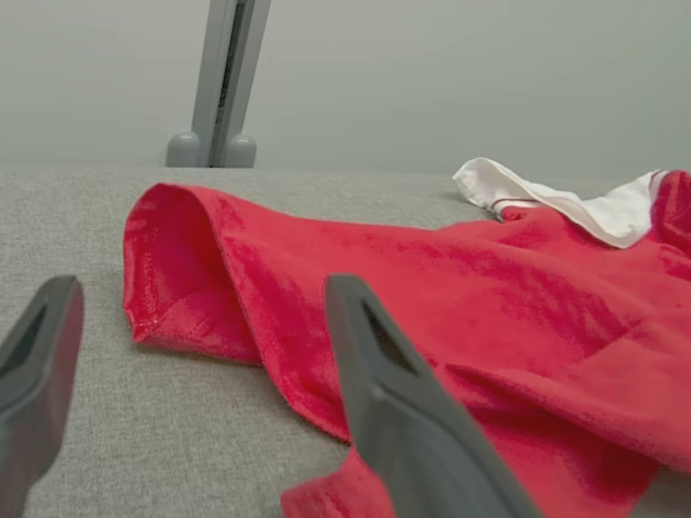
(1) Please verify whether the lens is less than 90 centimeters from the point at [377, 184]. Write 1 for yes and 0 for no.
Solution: 1
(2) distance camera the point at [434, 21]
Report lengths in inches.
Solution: The point at [434, 21] lies at roughly 28.9 inches from the camera.
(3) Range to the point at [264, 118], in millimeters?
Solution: Along the camera's viewing axis, the point at [264, 118] is 726 millimeters out.
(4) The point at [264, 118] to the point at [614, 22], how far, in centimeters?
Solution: Straight-line distance, the point at [264, 118] to the point at [614, 22]: 47.2 centimeters.
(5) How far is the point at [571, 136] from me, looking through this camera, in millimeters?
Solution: The camera sees the point at [571, 136] at a depth of 949 millimeters.
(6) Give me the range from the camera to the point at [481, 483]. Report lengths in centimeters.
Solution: Seen from the camera, the point at [481, 483] lies at a depth of 7.1 centimeters.
